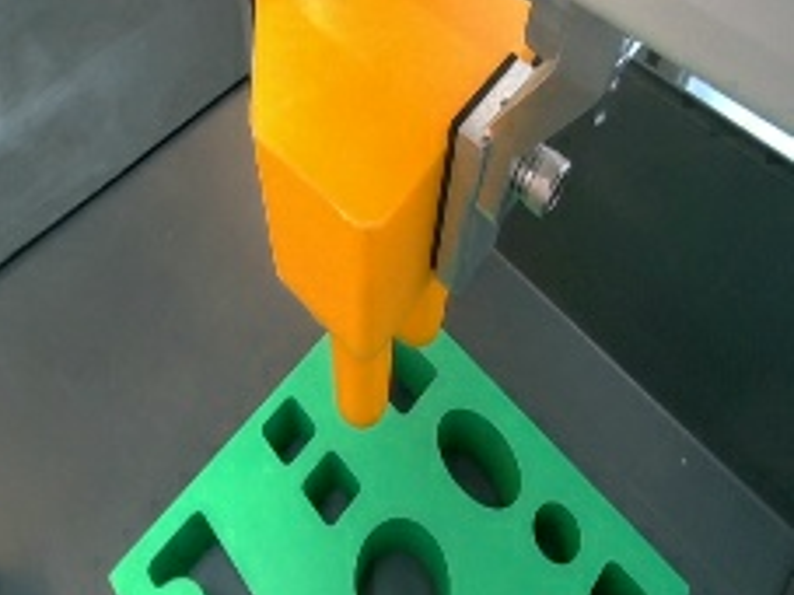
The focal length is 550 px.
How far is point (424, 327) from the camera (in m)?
0.184
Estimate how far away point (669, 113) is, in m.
0.302
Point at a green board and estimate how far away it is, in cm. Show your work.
Position in the image: (435, 554)
Edge pixels: (152, 530), (634, 530)
Size in the image = 634 − 152 = 482 px
Physical size ≈ 28.0 cm
Depth = focal length × physical size / size in the image = 550 × 28.0 / 482 = 32.0 cm
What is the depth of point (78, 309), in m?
0.454
